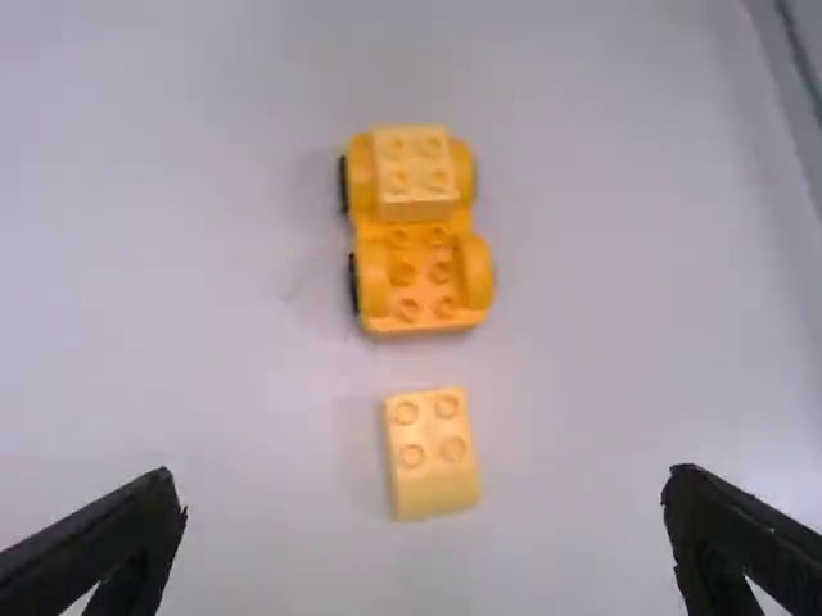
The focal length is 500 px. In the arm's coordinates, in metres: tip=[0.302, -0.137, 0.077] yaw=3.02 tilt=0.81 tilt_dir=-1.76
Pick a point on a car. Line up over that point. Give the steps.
Car: pixel (420, 276)
Going straight down, the gripper lands at: (405, 494)
Gap right in the image ≈ 0.004 m
Gap up in the image ≈ 0.087 m
Image right, in the arm's axes = (cos(yaw), sin(yaw)) = (cos(3.02), sin(3.02)) = (-0.993, 0.121)
Image up, in the arm's axes = (-sin(yaw), cos(yaw)) = (-0.121, -0.993)
Move = gap right * image right + gap up * image up = 0.004 * (-0.993, 0.121) + 0.087 * (-0.121, -0.993) = (-0.014, -0.086) m
New position = tip + move = (0.302, -0.137) + (-0.014, -0.086) = (0.288, -0.223) m
Distance to move = sqrt((-0.014)^2 + (-0.086)^2) = 0.087 m
Lined up before moving (within 0.02 m)? 0.087 >= 0.02, so no
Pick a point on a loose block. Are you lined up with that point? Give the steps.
Loose block: pixel (432, 456)
Going straight down, the gripper lands at: (405, 494)
Gap right in the image ≈ 0.009 m
Gap up in the image ≈ 0.014 m
Image right, in the arm's axes = (cos(yaw), sin(yaw)) = (cos(3.02), sin(3.02)) = (-0.993, 0.121)
Image up, in the arm's axes = (-sin(yaw), cos(yaw)) = (-0.121, -0.993)
Move = gap right * image right + gap up * image up = 0.009 * (-0.993, 0.121) + 0.014 * (-0.121, -0.993) = (-0.011, -0.013) m
New position = tip + move = (0.302, -0.137) + (-0.011, -0.013) = (0.291, -0.150) m
Distance to move = sqrt((-0.011)^2 + (-0.013)^2) = 0.017 m
Lined up (within 0.02 m)? 0.017 < 0.02, so yes
